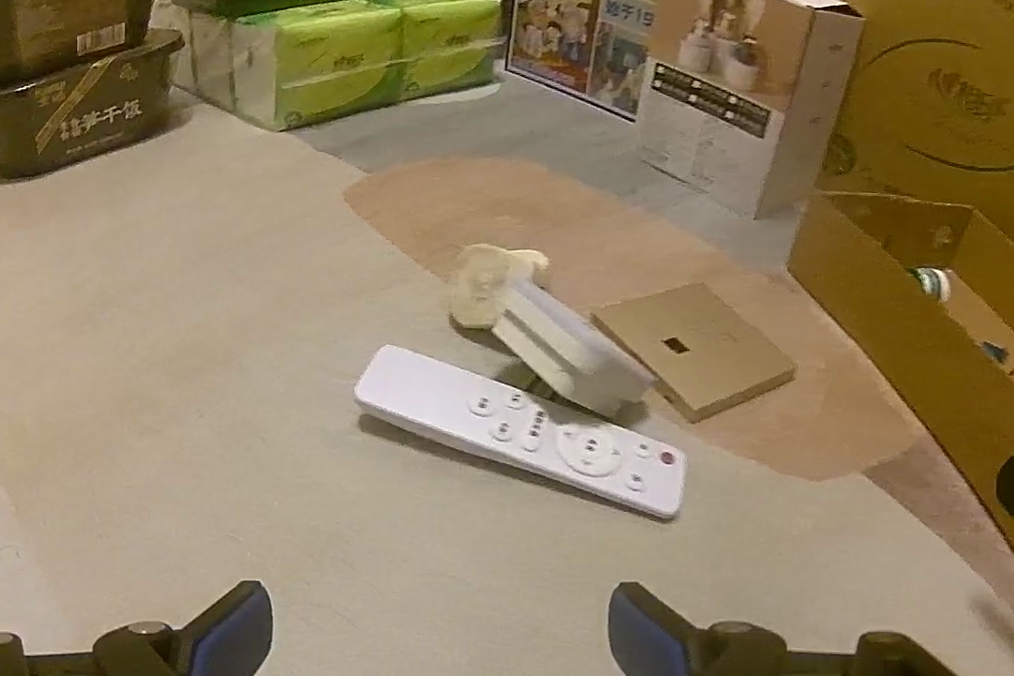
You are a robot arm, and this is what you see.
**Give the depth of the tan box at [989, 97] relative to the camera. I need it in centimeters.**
Around 39.0 cm.

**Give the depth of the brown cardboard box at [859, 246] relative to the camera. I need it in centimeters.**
Around 36.9 cm.

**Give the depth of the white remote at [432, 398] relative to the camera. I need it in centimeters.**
Around 29.9 cm.

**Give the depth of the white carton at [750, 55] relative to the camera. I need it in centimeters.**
Around 43.1 cm.

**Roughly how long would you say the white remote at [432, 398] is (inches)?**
Roughly 5.8 in at its longest.

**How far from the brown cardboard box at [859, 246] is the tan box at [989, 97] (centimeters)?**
It's about 24.1 cm.

